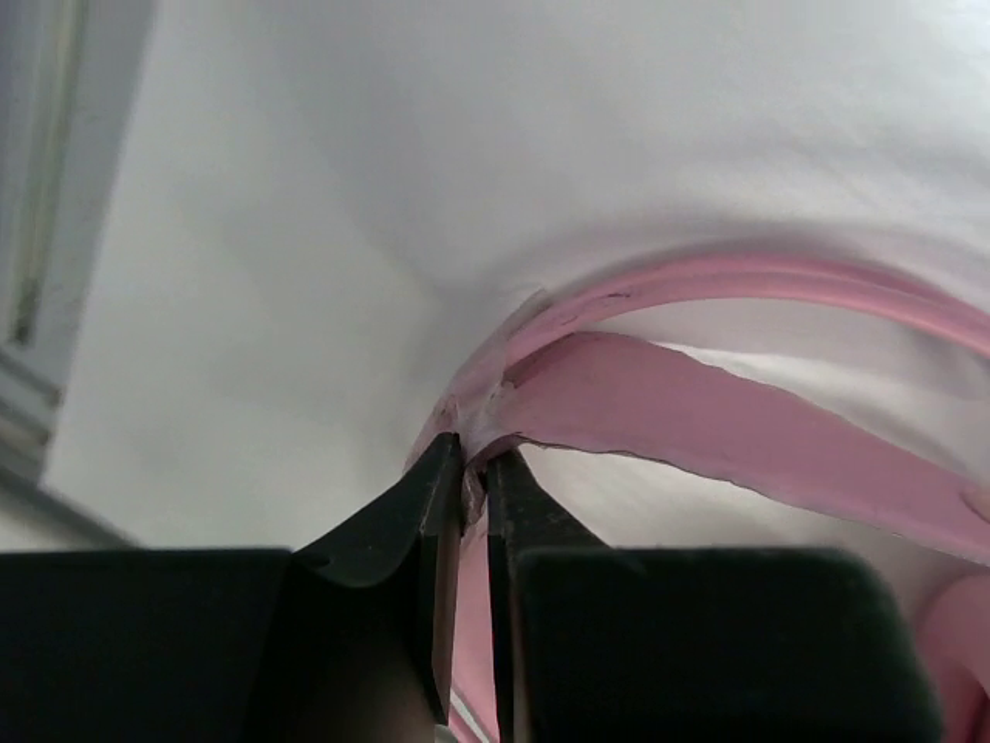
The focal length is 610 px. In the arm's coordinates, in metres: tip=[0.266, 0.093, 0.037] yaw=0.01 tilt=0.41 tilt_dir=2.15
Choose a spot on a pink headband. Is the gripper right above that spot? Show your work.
Pink headband: pixel (545, 383)
Going straight down, the gripper lands at: (486, 422)
Gap right in the image ≈ 0.014 m
Gap up in the image ≈ 0.009 m
Image right, in the arm's axes = (cos(yaw), sin(yaw)) = (cos(0.01), sin(0.01)) = (1.000, 0.010)
Image up, in the arm's axes = (-sin(yaw), cos(yaw)) = (-0.010, 1.000)
Move = gap right * image right + gap up * image up = 0.014 * (1.000, 0.010) + 0.009 * (-0.010, 1.000) = (0.014, 0.009) m
New position = tip + move = (0.266, 0.093) + (0.014, 0.009) = (0.280, 0.102) m
Distance to move = sqrt(0.014^2 + 0.009^2) = 0.017 m
Lined up (within 0.02 m)? 0.017 < 0.02, so yes
